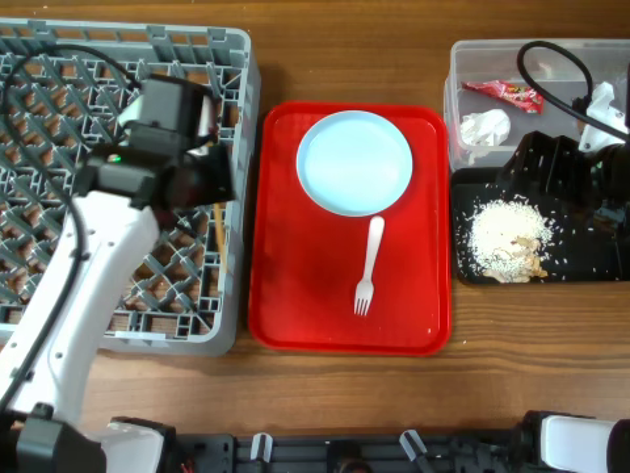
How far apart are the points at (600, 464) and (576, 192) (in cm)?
26.2
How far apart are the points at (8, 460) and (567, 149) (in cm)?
57.6
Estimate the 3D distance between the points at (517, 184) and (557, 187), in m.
0.04
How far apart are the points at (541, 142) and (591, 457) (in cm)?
31.7
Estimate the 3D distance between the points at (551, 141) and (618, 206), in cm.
10.2
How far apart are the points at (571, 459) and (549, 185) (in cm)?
27.9
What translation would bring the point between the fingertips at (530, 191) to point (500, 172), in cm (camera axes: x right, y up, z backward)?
-4.4, 2.0, 2.3
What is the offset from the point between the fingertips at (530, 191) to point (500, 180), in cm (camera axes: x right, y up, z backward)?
-4.6, 1.0, 3.2
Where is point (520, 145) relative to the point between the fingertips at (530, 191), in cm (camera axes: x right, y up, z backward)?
-3.7, 4.5, 7.2
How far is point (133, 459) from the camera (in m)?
0.61
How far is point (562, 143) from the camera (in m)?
0.62
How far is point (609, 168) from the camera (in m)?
0.57
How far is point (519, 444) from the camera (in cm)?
71.1
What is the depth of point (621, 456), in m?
0.47
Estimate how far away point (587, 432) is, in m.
0.58
